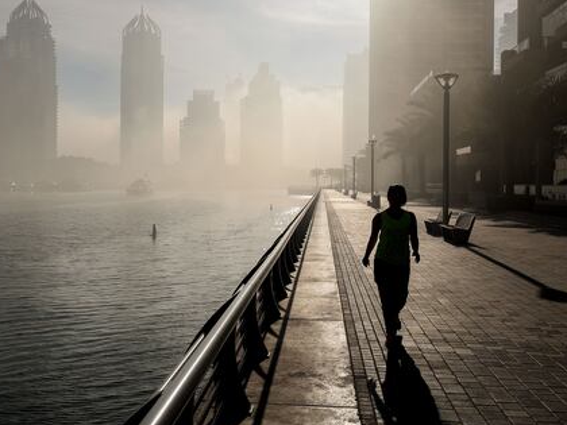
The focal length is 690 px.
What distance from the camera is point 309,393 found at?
6.73 m

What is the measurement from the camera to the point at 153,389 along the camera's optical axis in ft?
35.2

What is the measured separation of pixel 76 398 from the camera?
10.3m

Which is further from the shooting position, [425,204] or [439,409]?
[425,204]

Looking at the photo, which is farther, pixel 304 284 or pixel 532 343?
pixel 304 284

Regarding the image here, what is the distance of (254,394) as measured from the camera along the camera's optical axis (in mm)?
6719

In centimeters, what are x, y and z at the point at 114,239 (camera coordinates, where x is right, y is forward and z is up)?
(-1082, 4319, -172)

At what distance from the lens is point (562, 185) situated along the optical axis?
55.3 metres

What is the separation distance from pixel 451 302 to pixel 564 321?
2.07 metres

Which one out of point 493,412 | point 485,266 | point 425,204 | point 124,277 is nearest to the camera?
point 493,412

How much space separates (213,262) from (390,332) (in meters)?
21.5

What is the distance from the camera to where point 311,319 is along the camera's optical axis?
33.9 ft

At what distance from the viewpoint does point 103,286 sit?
22290mm

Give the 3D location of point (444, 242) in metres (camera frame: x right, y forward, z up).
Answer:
(5.50, 24.28, -1.00)

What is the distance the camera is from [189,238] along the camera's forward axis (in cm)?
4347

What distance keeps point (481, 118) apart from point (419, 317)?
3997 cm

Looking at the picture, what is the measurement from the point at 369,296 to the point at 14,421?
6.44m

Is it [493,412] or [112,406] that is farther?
[112,406]

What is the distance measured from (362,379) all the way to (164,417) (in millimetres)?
4099

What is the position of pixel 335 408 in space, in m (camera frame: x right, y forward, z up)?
(0.45, 6.31, -1.75)

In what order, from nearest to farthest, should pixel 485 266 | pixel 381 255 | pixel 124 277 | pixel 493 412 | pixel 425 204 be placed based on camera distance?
1. pixel 493 412
2. pixel 381 255
3. pixel 485 266
4. pixel 124 277
5. pixel 425 204

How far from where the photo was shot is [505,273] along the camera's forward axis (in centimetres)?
1612

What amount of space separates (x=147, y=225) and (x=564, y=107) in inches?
1322
